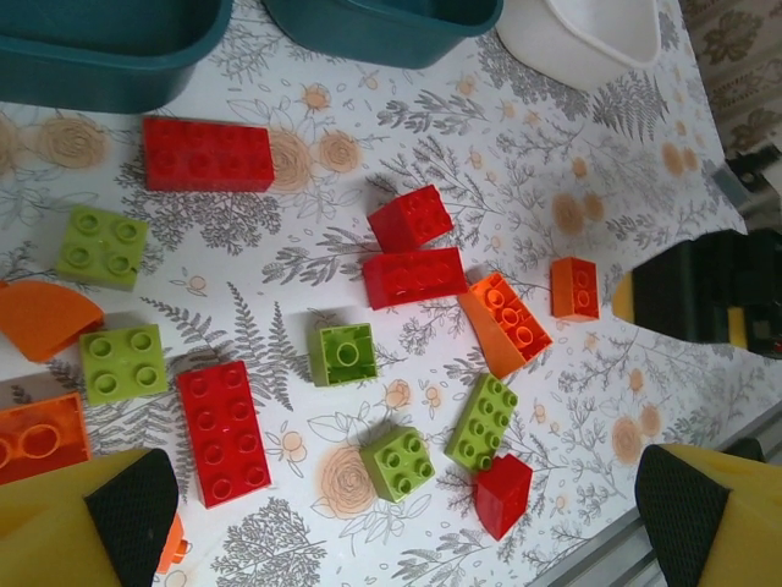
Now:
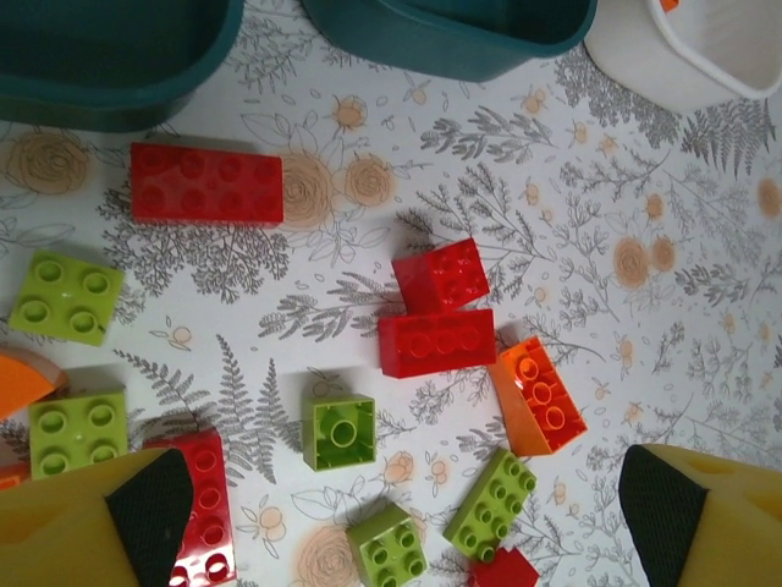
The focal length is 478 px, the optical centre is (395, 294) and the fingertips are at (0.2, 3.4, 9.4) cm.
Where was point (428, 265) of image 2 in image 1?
[400, 208]
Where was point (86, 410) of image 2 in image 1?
[128, 337]
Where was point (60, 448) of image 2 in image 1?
[109, 371]
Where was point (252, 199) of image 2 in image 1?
[248, 162]
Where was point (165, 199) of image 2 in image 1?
[176, 163]
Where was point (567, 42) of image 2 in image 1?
[486, 24]
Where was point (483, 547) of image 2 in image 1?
[481, 457]
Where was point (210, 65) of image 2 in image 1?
[212, 40]
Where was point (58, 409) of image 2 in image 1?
[104, 336]
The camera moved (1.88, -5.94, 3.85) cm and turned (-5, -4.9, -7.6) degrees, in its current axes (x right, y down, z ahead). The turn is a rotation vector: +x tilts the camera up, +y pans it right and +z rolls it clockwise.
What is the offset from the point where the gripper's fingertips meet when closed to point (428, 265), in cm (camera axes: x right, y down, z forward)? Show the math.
Match in image 1: (400, 208)
Lens distortion: small
Corrected for the turn = (400, 208) rotated by (5, 4.9, 7.6) degrees = (456, 168)
Disparity in y = 168 - 265 = -97 px
Pixels from centre = 168 - 294 = -126 px
Depth = (focal length * move down - pixels from centre * move ahead) / disparity = (478 * (-5.94) - (-126) * 3.85) / (-97) = (-2839.32 - (-485.1)) / (-97) = -2354.22 / (-97) = 24.3 cm
Right of the camera = (x - centre x) * depth / focal length = (428 - 395) * 24.3 / 478 = 1.7 cm
Down from the camera = (y - centre y) * depth / focal length = (265 - 294) * 24.3 / 478 = -1.5 cm
Offset = (right, down, depth) - fingertips = (1.7, -1.5, 24.3) - (0.2, 3.4, 9.4) = (1.5, -4.9, 14.9) cm
If I closed now, would that point be between the fingertips? no
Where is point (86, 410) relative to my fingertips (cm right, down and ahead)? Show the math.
Match in image 1: (128, 337)
Lens distortion: small
Corrected for the turn = (128, 337) rotated by (5, 4.9, 7.6) degrees = (179, 263)
Disparity in y = 263 - 410 = -147 px
Pixels from centre = 263 - 294 = -31 px
Depth = (focal length * move down - pixels from centre * move ahead) / disparity = (478 * (-5.94) - (-31) * 3.85) / (-147) = (-2839.32 - (-119.35)) / (-147) = -2719.97 / (-147) = 18.5 cm
Right of the camera ~ -12.1 cm
Down from the camera ~ 4.6 cm
Offset = (right, down, depth) - fingertips = (-12.1, 4.6, 18.5) - (0.2, 3.4, 9.4) = (-12.3, 1.2, 9.1) cm
If I closed now, would that point be between the fingertips? no
